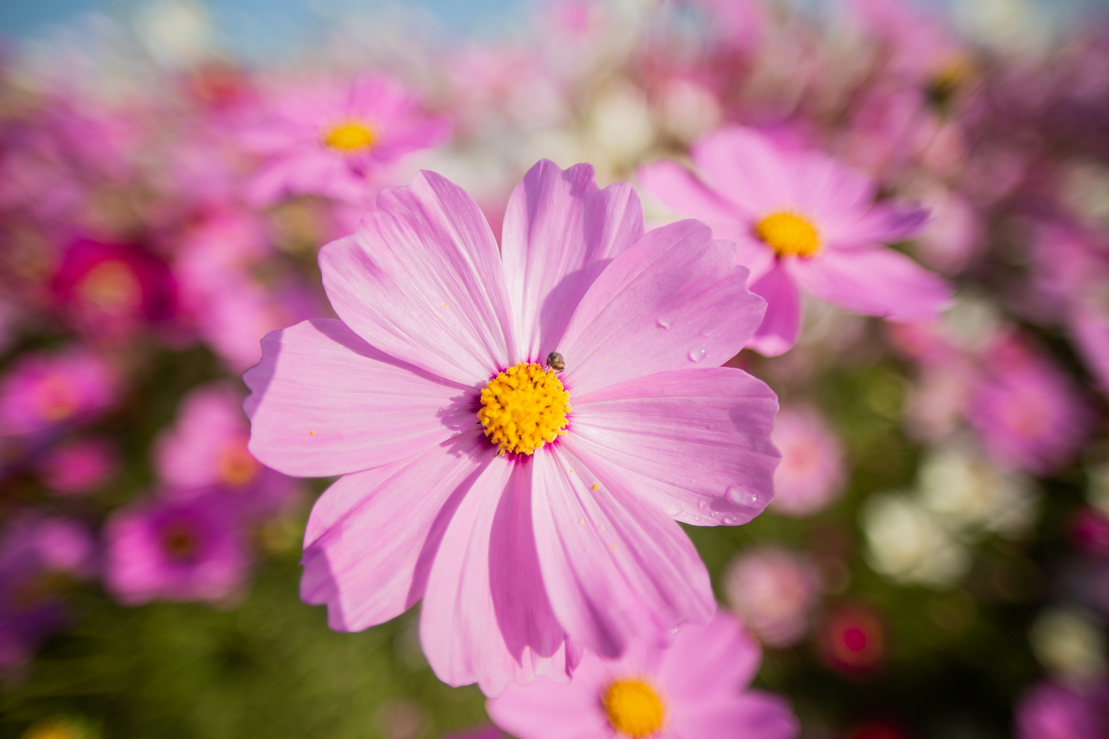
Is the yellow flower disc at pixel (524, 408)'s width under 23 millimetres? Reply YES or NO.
YES
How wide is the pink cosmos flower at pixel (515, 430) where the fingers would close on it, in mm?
76
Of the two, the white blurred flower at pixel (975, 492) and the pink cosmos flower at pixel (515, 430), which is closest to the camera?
pink cosmos flower
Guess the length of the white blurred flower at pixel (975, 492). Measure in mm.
55
